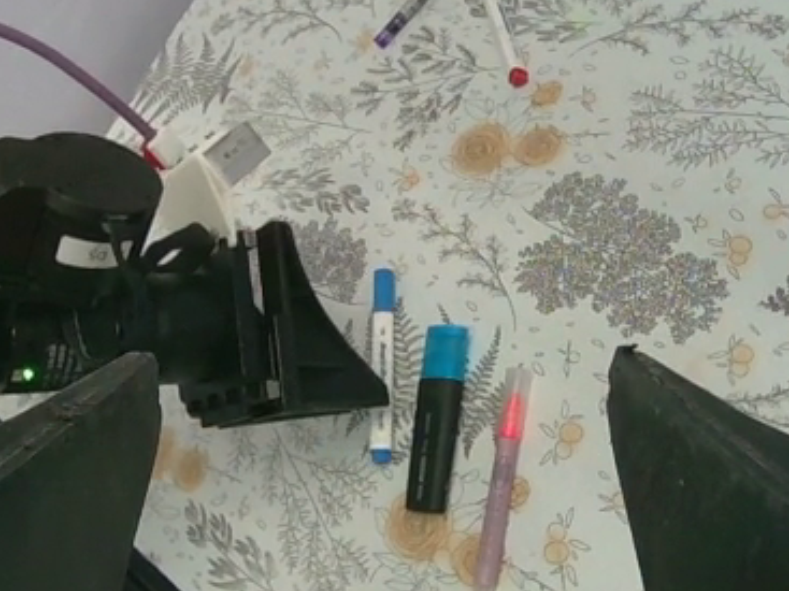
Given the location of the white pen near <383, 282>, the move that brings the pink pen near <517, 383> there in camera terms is 2.9 inches left, 2.1 inches up and 2.9 inches forward.
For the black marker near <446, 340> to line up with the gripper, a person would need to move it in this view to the left.
